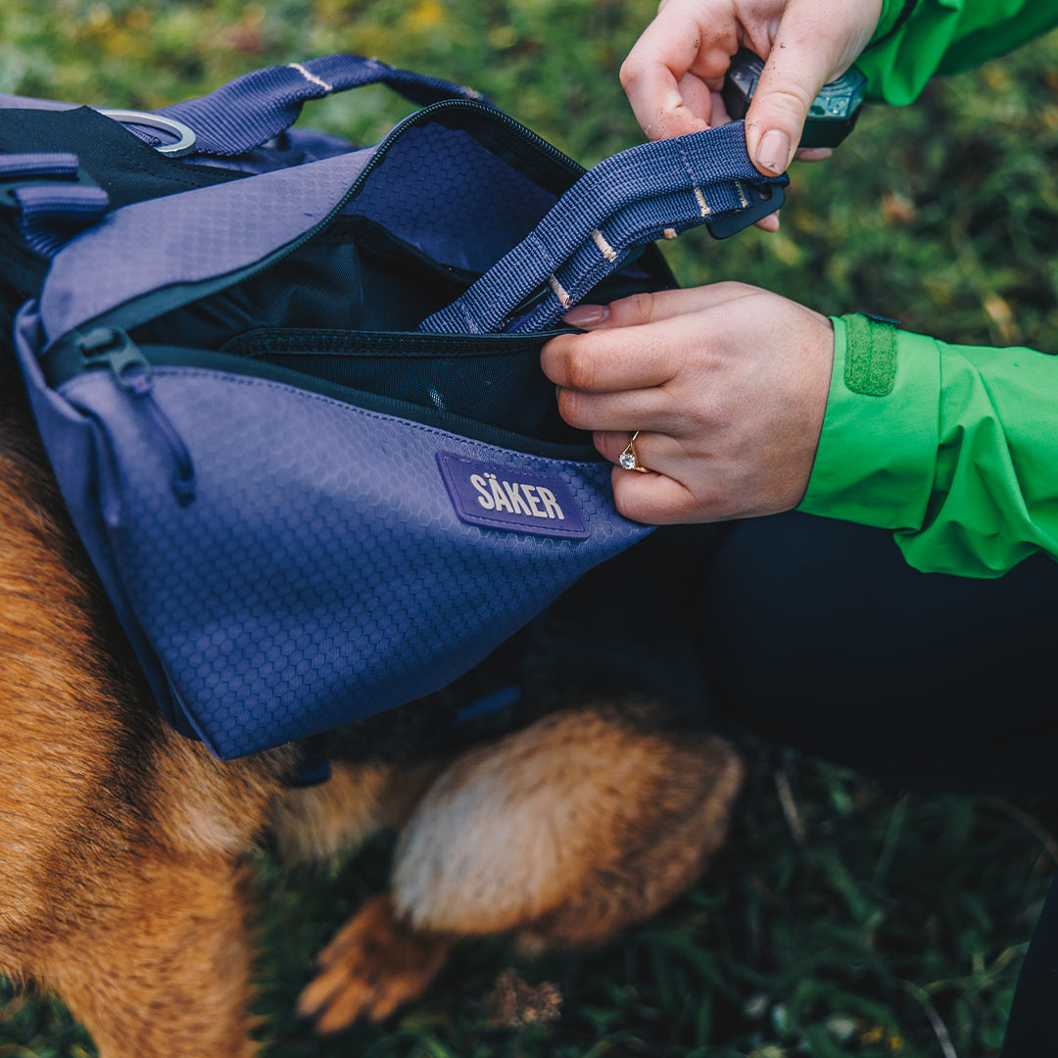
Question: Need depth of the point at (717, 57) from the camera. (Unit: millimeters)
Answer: 533

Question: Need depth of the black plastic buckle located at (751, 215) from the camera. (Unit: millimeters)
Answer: 482

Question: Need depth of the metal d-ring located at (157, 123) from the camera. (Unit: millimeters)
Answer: 477

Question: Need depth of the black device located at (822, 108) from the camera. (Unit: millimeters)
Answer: 525

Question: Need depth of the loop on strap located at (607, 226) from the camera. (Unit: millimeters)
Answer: 454

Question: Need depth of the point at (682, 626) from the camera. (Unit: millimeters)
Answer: 645

